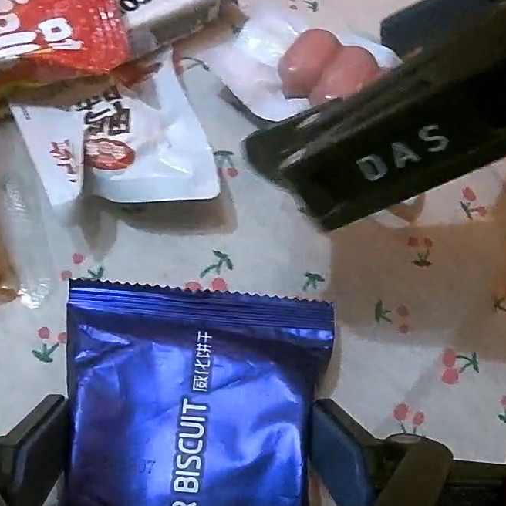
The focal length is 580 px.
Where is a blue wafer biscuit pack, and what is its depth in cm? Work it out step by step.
Location: (193, 391)
Edges: (73, 429), (305, 443)
Span in the image = sqrt((305 - 73)^2 + (443 - 429)^2) = 232 px
True span ≈ 6.0 cm
Depth = focal length * true span / span in the image = 580 * 6.0 / 232 = 15.0 cm
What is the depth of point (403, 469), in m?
0.091
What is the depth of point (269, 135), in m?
0.187
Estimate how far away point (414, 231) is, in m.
0.200
